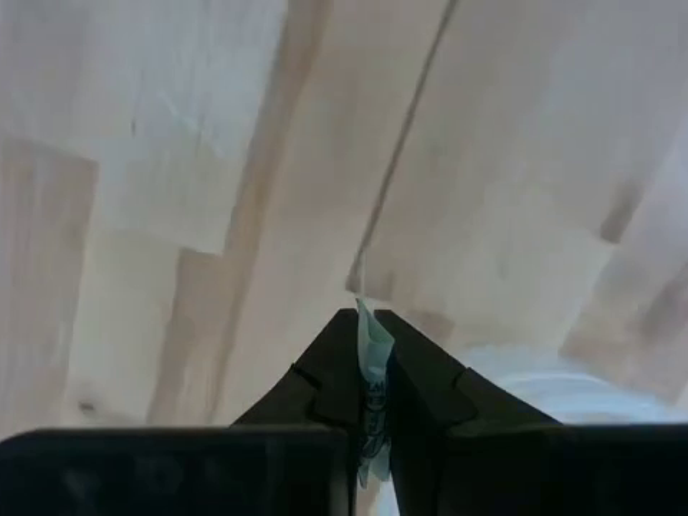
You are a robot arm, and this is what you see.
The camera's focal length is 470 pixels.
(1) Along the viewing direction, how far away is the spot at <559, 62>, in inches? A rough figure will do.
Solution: 6 in
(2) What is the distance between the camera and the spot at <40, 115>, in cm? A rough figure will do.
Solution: 14 cm
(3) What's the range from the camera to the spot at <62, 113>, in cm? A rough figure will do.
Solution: 14 cm
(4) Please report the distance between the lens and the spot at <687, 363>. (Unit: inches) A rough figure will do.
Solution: 7 in
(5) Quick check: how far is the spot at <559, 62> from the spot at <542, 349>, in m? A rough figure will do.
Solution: 0.10 m
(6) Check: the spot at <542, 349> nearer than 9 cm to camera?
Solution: Nope
